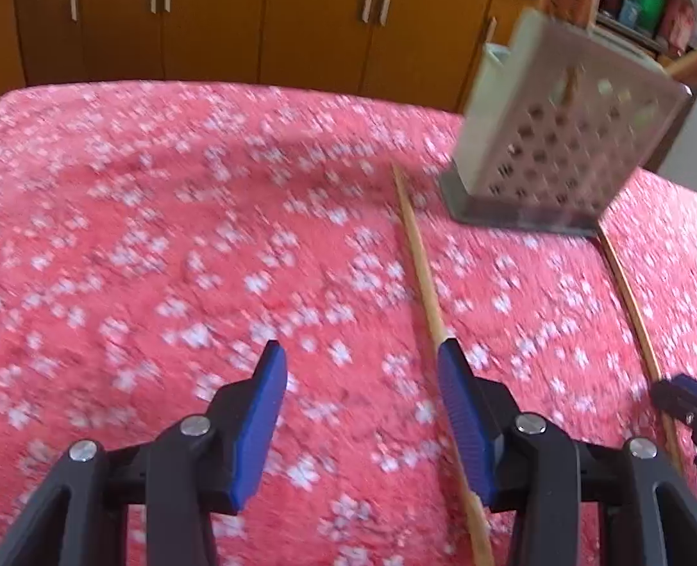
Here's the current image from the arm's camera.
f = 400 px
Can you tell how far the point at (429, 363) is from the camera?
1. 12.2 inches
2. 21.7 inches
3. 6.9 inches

3.

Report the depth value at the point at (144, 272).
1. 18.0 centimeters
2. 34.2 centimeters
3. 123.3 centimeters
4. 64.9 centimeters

1.

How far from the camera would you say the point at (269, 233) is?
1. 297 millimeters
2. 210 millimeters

2.

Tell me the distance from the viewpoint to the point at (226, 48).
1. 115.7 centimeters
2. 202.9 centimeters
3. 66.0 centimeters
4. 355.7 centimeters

1.

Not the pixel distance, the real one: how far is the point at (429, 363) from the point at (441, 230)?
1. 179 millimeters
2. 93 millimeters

2.

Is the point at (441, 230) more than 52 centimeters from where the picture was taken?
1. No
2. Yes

1.

